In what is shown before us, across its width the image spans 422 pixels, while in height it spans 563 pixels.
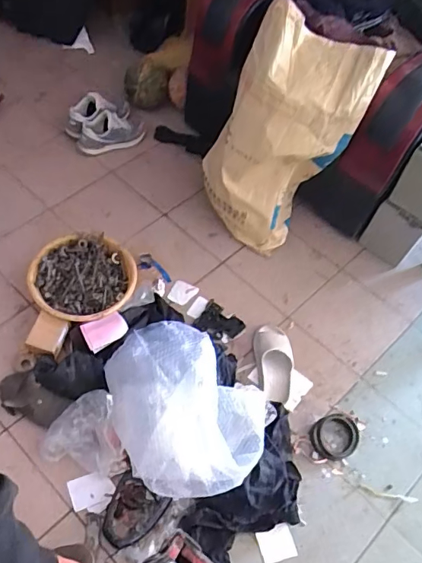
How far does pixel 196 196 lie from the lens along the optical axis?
1880 millimetres

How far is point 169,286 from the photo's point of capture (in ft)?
5.389

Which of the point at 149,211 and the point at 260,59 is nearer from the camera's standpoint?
the point at 260,59

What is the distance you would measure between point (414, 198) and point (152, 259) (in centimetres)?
86.1

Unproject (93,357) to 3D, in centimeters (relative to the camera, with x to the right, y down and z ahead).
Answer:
(-33.5, 21.9, 134.5)

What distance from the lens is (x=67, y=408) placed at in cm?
126.5

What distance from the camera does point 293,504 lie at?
1190 millimetres

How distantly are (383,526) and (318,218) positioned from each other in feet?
3.474

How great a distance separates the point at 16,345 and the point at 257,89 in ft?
3.412

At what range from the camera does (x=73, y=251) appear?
1.563 meters

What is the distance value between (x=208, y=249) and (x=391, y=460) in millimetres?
899

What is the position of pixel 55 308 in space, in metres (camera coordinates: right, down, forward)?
(-0.484, 0.084, 1.467)

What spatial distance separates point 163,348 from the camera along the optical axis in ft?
4.173

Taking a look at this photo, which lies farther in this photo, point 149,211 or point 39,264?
point 149,211

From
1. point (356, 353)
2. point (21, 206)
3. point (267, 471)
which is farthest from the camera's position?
point (21, 206)

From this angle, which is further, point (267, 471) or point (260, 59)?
point (260, 59)

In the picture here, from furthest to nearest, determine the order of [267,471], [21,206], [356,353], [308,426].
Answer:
[21,206] → [356,353] → [308,426] → [267,471]

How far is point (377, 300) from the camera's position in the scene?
171.8 centimetres

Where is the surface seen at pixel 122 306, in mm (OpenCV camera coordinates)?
(-271, 77, 1464)

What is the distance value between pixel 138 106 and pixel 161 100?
0.097 m

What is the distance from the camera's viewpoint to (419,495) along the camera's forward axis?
133.1 centimetres

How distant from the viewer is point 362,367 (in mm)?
1556

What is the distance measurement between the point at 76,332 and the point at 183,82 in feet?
3.979
